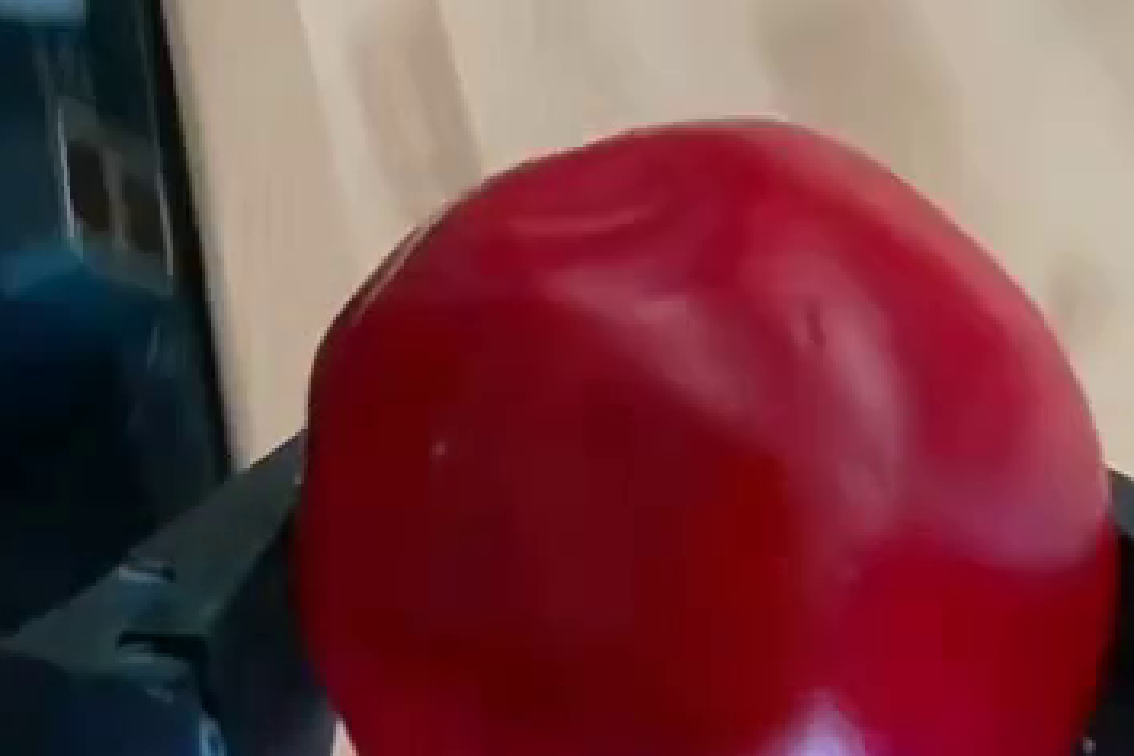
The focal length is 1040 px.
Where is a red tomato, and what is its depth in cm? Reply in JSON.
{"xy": [709, 555], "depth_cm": 6.5}
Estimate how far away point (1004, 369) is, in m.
0.072
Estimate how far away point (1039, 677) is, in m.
0.072
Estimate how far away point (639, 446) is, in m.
0.066
